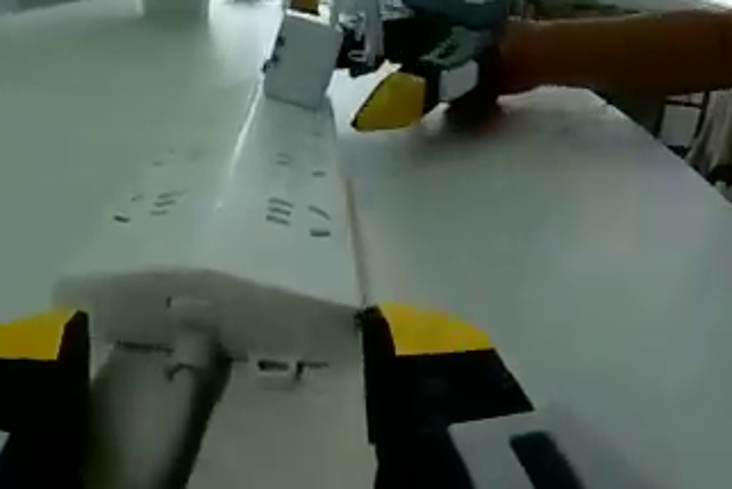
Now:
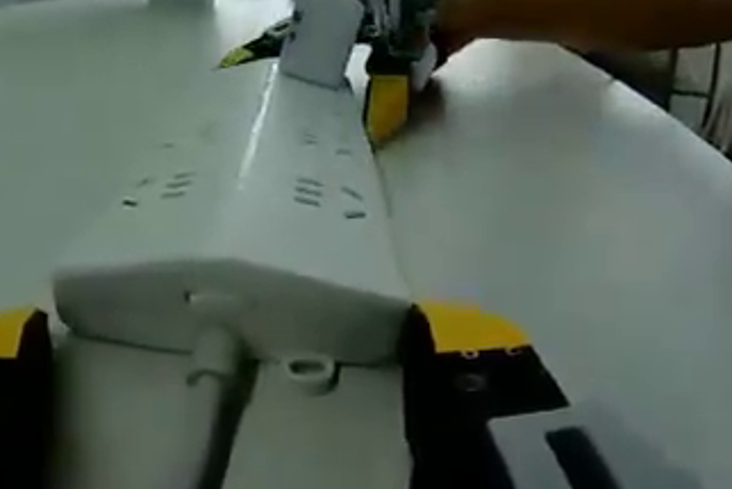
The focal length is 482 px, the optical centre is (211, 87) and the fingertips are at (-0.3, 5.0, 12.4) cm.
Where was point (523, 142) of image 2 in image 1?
[501, 164]
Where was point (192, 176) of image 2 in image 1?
[177, 194]
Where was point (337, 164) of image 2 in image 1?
[309, 185]
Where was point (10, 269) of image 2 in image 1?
[12, 280]
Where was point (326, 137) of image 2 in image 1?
[302, 158]
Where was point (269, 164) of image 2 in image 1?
[246, 184]
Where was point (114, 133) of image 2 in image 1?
[109, 145]
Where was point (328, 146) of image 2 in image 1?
[303, 167]
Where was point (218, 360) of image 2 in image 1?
[194, 358]
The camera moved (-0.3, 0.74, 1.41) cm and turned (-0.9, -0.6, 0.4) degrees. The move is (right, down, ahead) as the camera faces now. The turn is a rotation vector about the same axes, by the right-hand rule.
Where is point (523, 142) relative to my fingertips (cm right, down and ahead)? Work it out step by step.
In image 1: (501, 164)
Lens distortion: too large to triangulate
Depth by eye ~ 23.6 cm
Right of the camera ~ 18.2 cm
Down from the camera ~ 3.2 cm
From the fingertips = (right, down, depth) - fingertips = (18.2, 3.2, 23.6) - (-0.3, 5.0, 12.4) = (18.5, -1.8, 11.2) cm
Would closing now pinch that exact spot? no
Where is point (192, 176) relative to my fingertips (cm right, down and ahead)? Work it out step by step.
In image 1: (177, 194)
Lens distortion: too large to triangulate
Depth by eye ~ 14.9 cm
Right of the camera = (x - centre x) * depth / focal length = (192 - 211) * 14.9 / 482 = -0.6 cm
Down from the camera = (y - centre y) * depth / focal length = (176 - 87) * 14.9 / 482 = 2.8 cm
From the fingertips = (right, down, depth) - fingertips = (-0.6, 2.8, 14.9) - (-0.3, 5.0, 12.4) = (-0.3, -2.2, 2.5) cm
Would closing now pinch that exact spot? no
